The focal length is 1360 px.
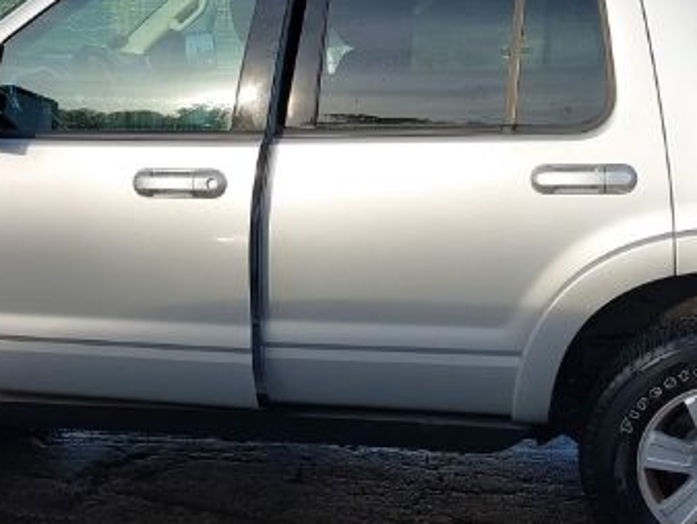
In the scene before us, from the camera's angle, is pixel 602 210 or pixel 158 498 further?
pixel 158 498

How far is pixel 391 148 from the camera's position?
384 centimetres

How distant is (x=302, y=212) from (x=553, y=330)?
30.5 inches

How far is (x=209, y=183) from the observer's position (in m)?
3.91

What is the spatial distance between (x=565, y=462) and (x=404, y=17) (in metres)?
1.90

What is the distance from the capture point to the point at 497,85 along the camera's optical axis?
385cm

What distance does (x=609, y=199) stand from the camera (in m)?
3.71

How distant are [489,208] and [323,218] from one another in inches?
18.6

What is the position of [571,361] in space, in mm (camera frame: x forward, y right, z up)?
(4011, 654, -288)

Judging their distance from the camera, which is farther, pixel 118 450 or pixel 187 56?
pixel 118 450

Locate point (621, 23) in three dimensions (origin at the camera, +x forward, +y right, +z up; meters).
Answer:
(3.78, 0.77, 0.67)

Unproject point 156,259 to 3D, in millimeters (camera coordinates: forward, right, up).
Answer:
(3990, -563, 8)

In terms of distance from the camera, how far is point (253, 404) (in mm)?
4079

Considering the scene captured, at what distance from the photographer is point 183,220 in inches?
155

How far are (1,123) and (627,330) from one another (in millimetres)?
1981

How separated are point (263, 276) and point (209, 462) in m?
1.24

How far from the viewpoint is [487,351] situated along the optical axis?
12.7 ft

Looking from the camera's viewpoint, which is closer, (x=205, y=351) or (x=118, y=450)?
(x=205, y=351)

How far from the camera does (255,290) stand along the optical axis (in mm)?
3957

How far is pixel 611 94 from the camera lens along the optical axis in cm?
376

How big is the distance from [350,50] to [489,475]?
5.61ft
